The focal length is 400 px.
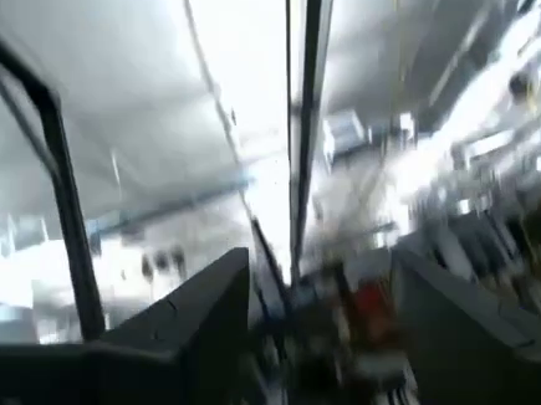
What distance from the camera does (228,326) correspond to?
3.14 inches

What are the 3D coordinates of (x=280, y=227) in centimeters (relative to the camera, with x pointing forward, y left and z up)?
(314.8, -8.1, -19.9)

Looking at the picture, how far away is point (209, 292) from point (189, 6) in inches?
66.81

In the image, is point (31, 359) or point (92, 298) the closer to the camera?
point (31, 359)

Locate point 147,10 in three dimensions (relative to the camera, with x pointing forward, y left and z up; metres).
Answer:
(1.527, 0.468, 0.732)

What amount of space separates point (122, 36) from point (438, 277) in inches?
70.00

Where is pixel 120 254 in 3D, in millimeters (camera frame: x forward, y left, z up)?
(3094, 1143, -393)

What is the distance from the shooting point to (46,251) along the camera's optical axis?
2964mm

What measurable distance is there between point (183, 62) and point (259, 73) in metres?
0.372

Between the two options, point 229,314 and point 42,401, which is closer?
point 42,401

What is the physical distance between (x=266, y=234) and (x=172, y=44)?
1747 millimetres

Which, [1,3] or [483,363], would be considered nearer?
[483,363]

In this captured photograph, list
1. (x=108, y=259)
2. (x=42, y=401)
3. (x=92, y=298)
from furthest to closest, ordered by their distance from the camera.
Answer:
(x=108, y=259)
(x=92, y=298)
(x=42, y=401)

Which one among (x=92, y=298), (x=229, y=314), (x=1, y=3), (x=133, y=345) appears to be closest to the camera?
(x=133, y=345)

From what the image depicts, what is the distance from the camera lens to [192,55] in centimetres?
177.8

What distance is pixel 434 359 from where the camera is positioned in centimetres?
8.0

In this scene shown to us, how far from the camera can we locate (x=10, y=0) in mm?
1354

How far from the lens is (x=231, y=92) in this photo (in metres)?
2.039

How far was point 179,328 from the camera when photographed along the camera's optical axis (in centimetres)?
6.4

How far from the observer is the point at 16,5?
1.376m

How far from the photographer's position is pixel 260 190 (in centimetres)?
312.0

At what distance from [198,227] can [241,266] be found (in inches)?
123.29
